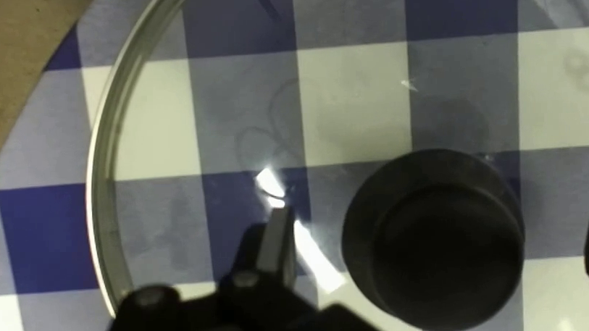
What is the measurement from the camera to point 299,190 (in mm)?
204

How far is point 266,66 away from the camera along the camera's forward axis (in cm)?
19.7

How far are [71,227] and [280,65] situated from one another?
4.14 inches

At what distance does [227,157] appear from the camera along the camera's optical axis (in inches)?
8.08

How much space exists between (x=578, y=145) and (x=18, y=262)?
223mm

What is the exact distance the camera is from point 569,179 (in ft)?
0.631

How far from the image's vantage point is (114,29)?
20.3 cm

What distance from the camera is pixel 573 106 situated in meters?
0.188

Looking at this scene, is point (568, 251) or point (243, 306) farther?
point (568, 251)

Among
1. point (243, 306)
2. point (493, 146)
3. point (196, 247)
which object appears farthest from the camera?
point (196, 247)

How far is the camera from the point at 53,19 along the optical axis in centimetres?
92.2

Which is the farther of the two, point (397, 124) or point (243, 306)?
point (397, 124)

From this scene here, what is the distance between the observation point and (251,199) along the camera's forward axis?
0.207 m

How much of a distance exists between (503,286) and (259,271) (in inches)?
2.72

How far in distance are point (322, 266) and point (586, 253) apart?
0.314 feet

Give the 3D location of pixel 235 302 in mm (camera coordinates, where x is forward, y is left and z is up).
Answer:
(109, 12, -28)

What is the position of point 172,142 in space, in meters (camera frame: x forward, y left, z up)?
(0.206, 0.046, 0.009)

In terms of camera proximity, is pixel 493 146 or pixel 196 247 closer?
pixel 493 146

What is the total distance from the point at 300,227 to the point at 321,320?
112mm

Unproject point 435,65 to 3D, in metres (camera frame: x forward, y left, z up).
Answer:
(0.191, -0.051, 0.037)

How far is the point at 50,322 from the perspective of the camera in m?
0.227

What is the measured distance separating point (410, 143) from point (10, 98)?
92.6cm

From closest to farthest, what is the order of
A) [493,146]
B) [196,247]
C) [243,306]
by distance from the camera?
[243,306] → [493,146] → [196,247]
